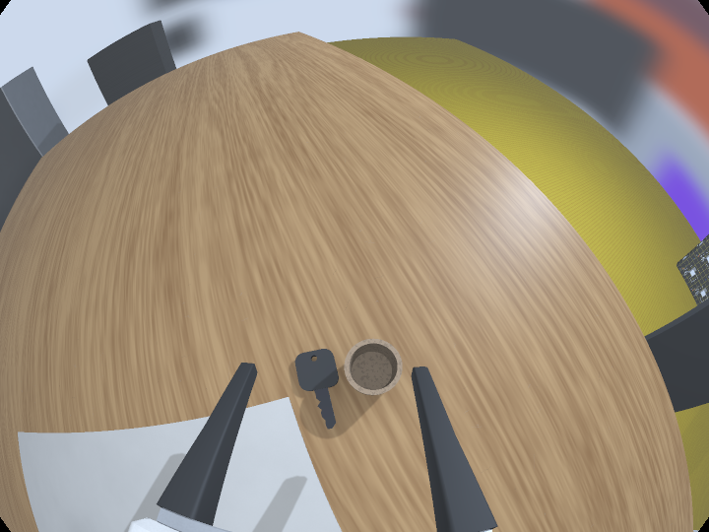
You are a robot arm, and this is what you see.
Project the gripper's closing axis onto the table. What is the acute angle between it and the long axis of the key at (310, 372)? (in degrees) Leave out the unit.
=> 76
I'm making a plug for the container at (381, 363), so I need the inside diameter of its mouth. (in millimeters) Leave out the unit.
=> 27
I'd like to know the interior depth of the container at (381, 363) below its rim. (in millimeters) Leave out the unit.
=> 18
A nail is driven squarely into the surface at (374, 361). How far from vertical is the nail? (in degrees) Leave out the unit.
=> 0
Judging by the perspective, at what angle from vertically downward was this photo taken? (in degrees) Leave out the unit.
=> 30
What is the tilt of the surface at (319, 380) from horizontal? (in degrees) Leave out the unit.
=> 0
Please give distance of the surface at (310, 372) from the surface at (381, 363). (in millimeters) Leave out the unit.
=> 45
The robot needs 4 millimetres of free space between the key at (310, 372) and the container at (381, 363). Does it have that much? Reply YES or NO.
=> YES
